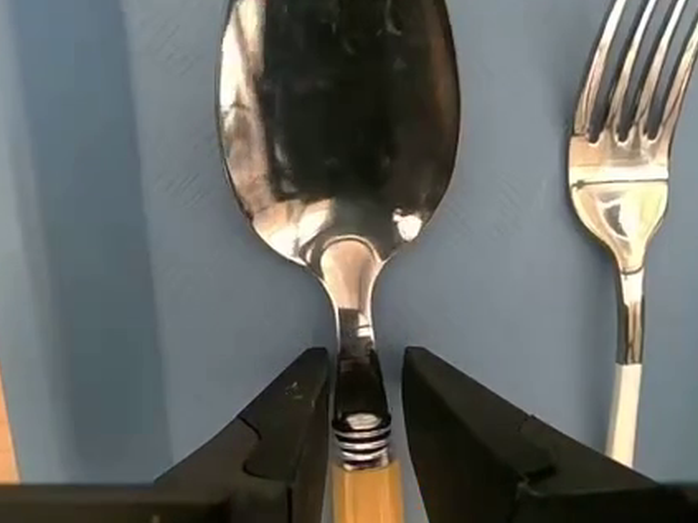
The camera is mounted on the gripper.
planar gripper move to the tray @ (75, 233): 6 cm to the left / 3 cm up
planar gripper move to the spoon @ (342, 167): 1 cm to the left / 4 cm up
the spoon @ (342, 167) depth from viewpoint: 10 cm
